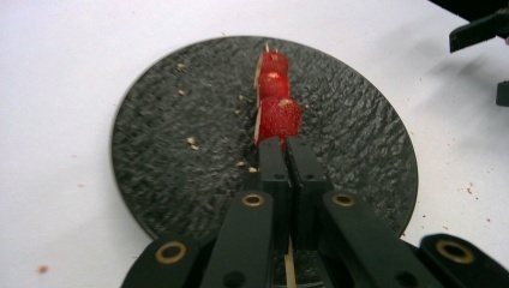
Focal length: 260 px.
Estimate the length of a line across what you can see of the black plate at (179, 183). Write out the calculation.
Actual size: about 20.6 cm
Edges: (111, 140), (407, 133)
Apparent size = sqrt((407 - 111)^2 + (140 - 133)^2) = 296 px
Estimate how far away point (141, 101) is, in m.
0.182
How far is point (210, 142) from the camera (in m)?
0.181
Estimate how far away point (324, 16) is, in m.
0.334
